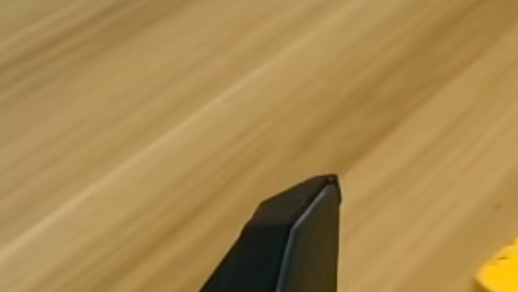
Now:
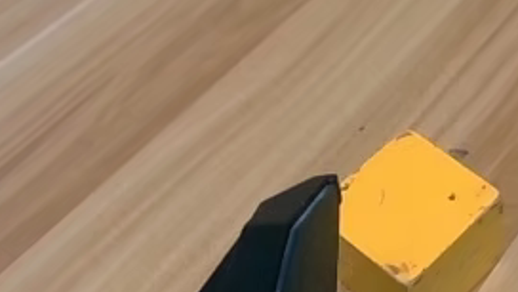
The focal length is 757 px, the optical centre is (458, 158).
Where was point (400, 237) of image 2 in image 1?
out of view
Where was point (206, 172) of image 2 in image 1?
[356, 239]
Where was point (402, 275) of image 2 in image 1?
out of view
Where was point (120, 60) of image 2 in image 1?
[275, 134]
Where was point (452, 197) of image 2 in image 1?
out of view
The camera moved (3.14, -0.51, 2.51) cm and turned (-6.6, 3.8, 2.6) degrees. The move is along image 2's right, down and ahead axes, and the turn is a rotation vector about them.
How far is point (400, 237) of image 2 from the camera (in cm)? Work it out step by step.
In image 1: out of view, so can't triangulate
Estimated depth ≈ 20.6 cm
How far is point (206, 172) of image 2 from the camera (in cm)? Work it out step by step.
In image 1: (356, 239)
Lens distortion: small
Corrected for the turn = (356, 239) rotated by (6.6, -3.8, -2.6) degrees = (307, 158)
Shift in x = 307 - 206 = 101 px
Pixels from centre = 307 - 458 = -151 px
Depth = (focal length · move right - pixels from centre · move ahead) / shift = (757 · 3.14 - (-151) · 2.51) / 101 = (2376.98 - (-379.01)) / 101 = 2755.99 / 101 = 27.3 cm
